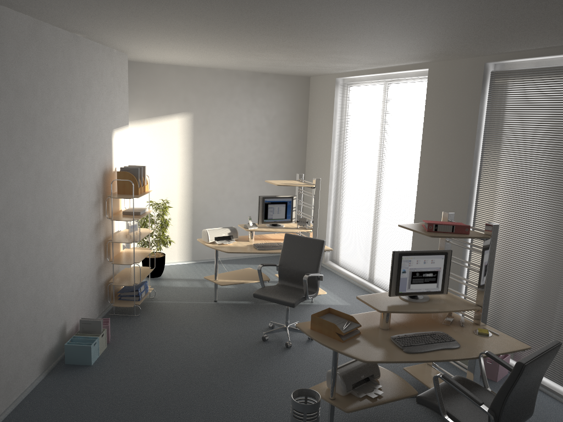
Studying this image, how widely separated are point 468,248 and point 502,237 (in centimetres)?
100

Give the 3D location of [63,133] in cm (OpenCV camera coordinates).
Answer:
(-198, -70, 443)

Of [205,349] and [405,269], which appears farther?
[205,349]

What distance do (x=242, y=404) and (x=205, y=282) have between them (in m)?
3.02

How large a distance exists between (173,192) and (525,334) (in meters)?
5.04

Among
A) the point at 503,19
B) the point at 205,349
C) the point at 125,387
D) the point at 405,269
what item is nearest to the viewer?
the point at 503,19

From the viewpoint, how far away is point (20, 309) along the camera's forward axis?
12.6ft

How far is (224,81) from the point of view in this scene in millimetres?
7393

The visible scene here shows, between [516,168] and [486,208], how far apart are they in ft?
1.72

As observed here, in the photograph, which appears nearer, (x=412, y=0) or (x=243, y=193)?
(x=412, y=0)

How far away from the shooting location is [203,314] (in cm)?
574

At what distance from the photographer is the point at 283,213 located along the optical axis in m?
6.41

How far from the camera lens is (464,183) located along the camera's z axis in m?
5.12

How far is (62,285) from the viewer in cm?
456

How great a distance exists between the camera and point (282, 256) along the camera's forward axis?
536cm

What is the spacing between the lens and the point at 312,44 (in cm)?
458

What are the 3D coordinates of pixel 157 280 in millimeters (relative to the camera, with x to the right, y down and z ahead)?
(-1733, 972, 6814)

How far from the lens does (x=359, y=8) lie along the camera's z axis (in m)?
3.03

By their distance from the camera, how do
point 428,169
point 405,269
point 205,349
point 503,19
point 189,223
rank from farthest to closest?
point 189,223, point 428,169, point 205,349, point 405,269, point 503,19

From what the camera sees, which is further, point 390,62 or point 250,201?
point 250,201

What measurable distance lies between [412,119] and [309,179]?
96.5 inches

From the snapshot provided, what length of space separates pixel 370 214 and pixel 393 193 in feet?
1.95

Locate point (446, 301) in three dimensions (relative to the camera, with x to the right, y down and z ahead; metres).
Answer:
(1.34, 0.74, 3.97)
